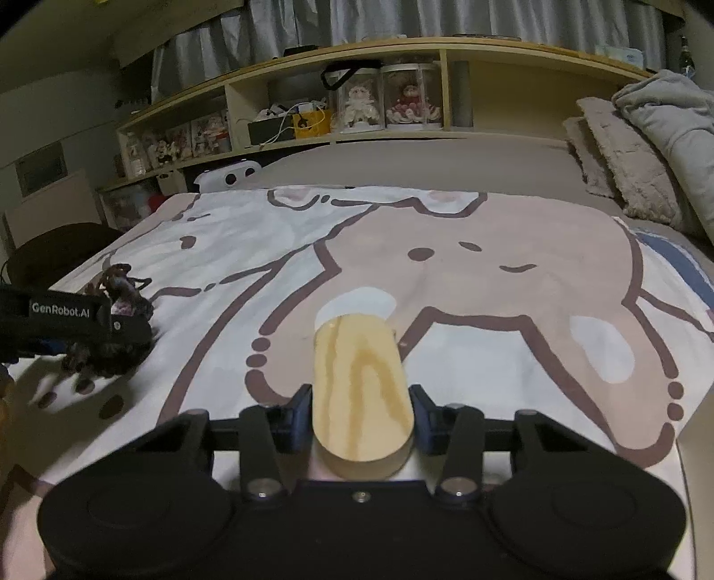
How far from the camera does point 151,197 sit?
1.242 m

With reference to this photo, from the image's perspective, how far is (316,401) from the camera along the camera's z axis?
0.143 m

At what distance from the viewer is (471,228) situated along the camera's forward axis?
0.315 metres

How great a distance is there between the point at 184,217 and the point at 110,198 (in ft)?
4.659

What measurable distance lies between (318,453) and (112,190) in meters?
1.793

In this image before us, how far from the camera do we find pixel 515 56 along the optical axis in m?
0.650

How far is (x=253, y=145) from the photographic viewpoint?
3.303 feet

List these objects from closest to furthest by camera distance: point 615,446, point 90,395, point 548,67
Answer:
1. point 615,446
2. point 90,395
3. point 548,67

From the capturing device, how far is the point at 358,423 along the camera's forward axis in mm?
134

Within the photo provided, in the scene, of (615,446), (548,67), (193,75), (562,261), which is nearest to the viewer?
(615,446)

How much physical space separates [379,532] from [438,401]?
11.9cm

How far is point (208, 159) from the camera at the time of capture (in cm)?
102.1

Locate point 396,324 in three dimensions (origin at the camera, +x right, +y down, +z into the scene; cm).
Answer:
(1.9, 0.9, 20.9)

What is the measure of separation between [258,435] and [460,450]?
0.161ft

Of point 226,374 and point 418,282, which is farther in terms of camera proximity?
point 418,282

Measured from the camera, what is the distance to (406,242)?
0.299 meters

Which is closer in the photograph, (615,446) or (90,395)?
(615,446)

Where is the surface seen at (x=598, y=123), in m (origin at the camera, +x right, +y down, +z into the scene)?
(0.495, -0.397, 0.492)

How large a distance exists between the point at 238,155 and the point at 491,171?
838 millimetres

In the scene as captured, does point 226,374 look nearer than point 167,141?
Yes

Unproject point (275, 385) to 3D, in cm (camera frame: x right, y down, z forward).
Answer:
(-4.9, 4.1, 17.3)

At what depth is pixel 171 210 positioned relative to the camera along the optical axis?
1.492 ft

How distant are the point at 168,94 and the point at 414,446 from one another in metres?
1.822
